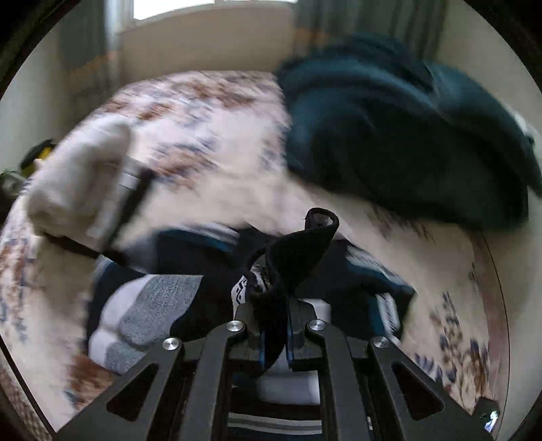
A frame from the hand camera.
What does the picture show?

A black robotic gripper is over dark and light fabric items on a bed with a floral cover, with a dark teal bundle of fabric and a whitish one further back.

What distance is the spot at <151, 72> from the camera at?

approximately 41.4in

depth from camera for the floral bedspread located at <203, 136>

approximately 18.5in

What distance separates the floral bedspread located at <203, 136> from the spot at <305, 141>?

approximately 10.6in

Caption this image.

Gripper over clothes on a floral bed

Find the distance between the spot at <288, 167> and the camera.

approximately 16.6in

